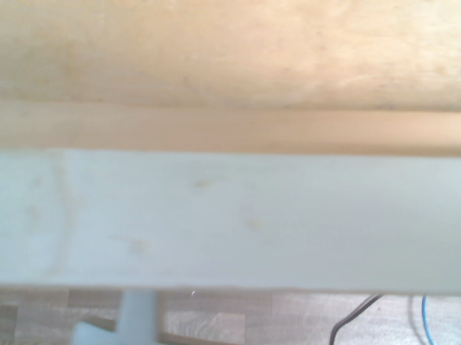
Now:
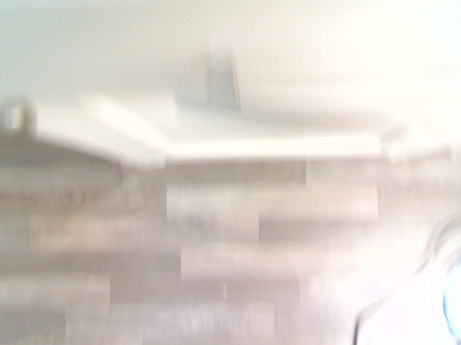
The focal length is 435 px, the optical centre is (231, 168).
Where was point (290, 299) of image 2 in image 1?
[263, 300]
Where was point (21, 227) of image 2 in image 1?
out of view
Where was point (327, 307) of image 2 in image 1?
[301, 310]
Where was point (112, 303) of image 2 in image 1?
[71, 297]
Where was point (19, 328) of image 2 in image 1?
out of view
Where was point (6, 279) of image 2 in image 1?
out of view
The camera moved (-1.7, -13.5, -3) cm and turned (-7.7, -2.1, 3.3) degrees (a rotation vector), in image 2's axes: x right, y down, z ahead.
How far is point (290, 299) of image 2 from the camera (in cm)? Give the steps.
Match in image 1: (263, 300)
Lens distortion: small
Corrected for the turn = (263, 300) rotated by (7.7, 2.1, -3.3) degrees = (284, 236)
Parallax in y = 236 - 299 = -63 px
Pixels from centre = 236 - 168 = 68 px
Depth = (focal length · move down - pixels from centre · move ahead) / parallax = (435 · (-13.5) - 68 · (-3)) / (-63) = (-5872.5 - (-204)) / (-63) = -5668.5 / (-63) = 90.0 cm
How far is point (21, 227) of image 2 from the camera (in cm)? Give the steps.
Match in image 1: out of view, so can't triangulate
Depth by eye ≈ 93.8 cm
